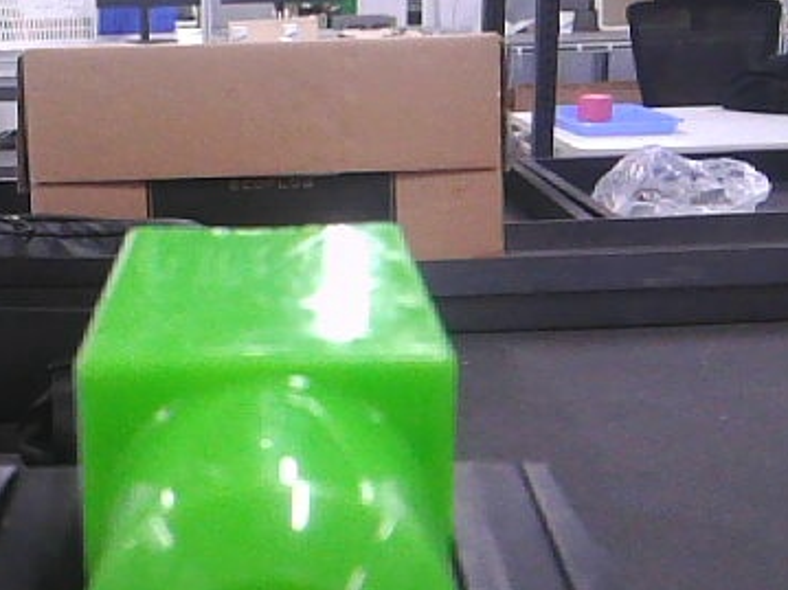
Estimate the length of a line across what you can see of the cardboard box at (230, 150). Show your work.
True size ≈ 45.0 cm
Opposite edges: (27, 154), (501, 146)
Size in the image = √((501 − 27)² + (154 − 146)²) = 474 px
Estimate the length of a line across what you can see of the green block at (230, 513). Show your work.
True size ≈ 2.8 cm
Opposite edges: (85, 515), (454, 512)
Size in the image = √((454 − 85)² + (515 − 512)²) = 369 px
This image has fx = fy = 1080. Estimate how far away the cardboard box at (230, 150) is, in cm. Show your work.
Depth = focal length × true size ÷ size in the image = 1080 × 45.0 ÷ 474 = 102.5 cm
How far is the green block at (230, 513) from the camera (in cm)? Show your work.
Depth = focal length × true size ÷ size in the image = 1080 × 2.8 ÷ 369 = 8.2 cm
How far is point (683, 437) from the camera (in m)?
0.821
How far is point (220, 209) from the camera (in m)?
1.032
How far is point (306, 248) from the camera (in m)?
0.104
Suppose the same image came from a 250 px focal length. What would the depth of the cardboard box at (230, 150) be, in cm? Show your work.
Depth = focal length × true size ÷ size in the image = 250 × 45.0 ÷ 474 = 23.7 cm
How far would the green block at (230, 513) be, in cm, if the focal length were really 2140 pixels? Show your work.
Depth = focal length × true size ÷ size in the image = 2140 × 2.8 ÷ 369 = 16.2 cm
